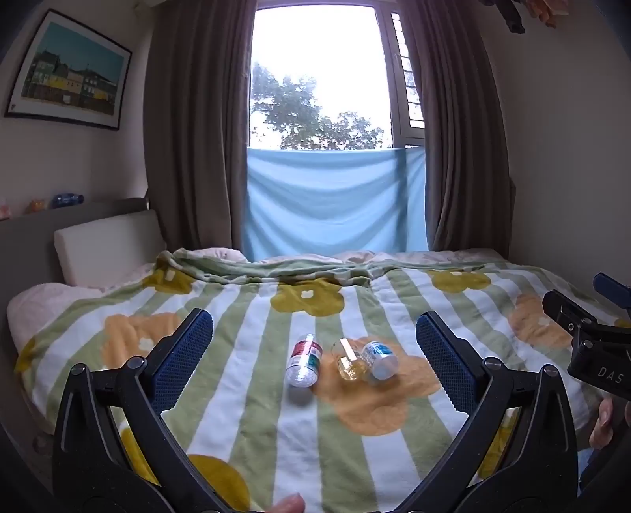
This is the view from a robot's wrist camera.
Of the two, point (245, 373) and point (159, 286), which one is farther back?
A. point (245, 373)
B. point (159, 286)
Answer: B
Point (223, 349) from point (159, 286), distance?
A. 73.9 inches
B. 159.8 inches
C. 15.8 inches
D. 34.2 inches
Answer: C
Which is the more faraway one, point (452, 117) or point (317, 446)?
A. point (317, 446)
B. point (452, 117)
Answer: B
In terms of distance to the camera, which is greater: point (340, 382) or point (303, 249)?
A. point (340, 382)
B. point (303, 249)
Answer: B
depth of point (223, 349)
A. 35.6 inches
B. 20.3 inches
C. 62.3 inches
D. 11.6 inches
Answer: B
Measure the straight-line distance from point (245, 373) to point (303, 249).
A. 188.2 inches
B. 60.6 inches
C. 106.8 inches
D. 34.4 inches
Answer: D
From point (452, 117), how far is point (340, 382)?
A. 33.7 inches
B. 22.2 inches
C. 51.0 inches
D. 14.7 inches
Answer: C
